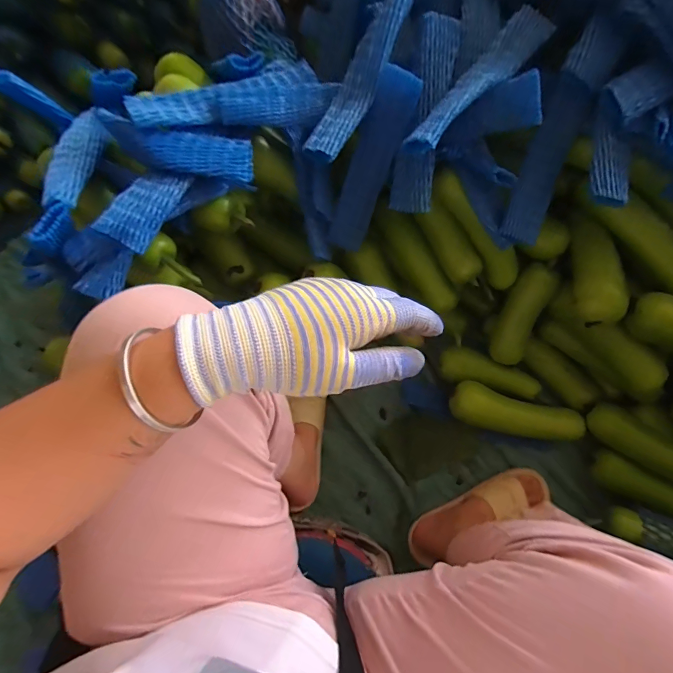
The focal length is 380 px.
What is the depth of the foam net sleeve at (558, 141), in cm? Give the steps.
Edges: (609, 20), (509, 240)
Actual size ≈ 31.4 cm
Size in the image = √((609 - 509)² + (240 - 20)²) = 242 px
Distance from the camera = focal length · actual size / size in the image = 380 · 31.4 / 242 = 49.3 cm
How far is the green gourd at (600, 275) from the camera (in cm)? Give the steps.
Edges: (581, 214), (587, 323)
Actual size ≈ 16.7 cm
Size in the image = √((587 - 581)² + (323 - 214)²) = 109 px
Distance from the camera = focal length · actual size / size in the image = 380 · 16.7 / 109 = 58.2 cm
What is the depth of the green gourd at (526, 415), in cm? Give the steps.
Edges: (451, 396), (584, 435)
Actual size ≈ 24.4 cm
Size in the image = √((584 - 451)² + (435 - 396)²) = 139 px
Distance from the camera = focal length · actual size / size in the image = 380 · 24.4 / 139 = 66.7 cm
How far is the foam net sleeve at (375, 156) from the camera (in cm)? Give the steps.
Edges: (406, 70), (339, 246)
Actual size ≈ 26.4 cm
Size in the image = √((406 - 339)² + (246 - 70)²) = 188 px
Distance from the camera = focal length · actual size / size in the image = 380 · 26.4 / 188 = 53.4 cm
